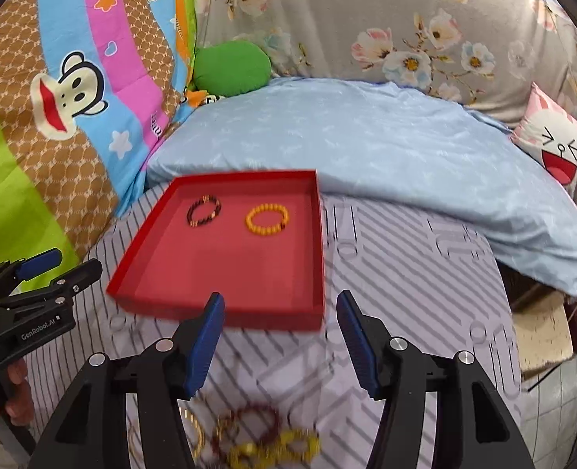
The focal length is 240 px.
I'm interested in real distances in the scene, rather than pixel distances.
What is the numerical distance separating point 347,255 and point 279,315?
0.445 feet

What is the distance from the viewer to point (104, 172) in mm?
355

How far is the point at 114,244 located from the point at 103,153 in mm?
184

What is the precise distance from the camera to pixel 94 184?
0.334m

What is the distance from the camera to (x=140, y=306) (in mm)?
223

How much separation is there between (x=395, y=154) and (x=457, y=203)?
0.163 m

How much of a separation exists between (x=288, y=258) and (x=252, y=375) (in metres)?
0.149

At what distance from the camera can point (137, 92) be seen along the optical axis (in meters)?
0.430

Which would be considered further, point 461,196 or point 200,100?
point 200,100

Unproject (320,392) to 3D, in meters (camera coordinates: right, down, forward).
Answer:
(0.030, 0.144, 0.188)

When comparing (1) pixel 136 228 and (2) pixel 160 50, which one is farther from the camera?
(2) pixel 160 50

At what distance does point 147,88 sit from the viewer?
0.453m

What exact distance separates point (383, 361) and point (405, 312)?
20.0 centimetres

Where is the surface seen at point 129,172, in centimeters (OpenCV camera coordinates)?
(-33.5, -13.3, 42.5)

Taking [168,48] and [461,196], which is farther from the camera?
[168,48]

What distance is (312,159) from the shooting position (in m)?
0.424

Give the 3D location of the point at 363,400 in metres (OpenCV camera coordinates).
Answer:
(0.070, 0.151, 0.177)

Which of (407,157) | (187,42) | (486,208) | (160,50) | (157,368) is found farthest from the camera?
(187,42)

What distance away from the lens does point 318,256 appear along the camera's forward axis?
0.269 metres

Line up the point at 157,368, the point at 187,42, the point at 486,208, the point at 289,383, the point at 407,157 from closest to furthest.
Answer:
the point at 157,368 < the point at 289,383 < the point at 486,208 < the point at 407,157 < the point at 187,42

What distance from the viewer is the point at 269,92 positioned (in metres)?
0.833

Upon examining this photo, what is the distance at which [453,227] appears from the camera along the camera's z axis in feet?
1.100

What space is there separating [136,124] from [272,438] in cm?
59.6
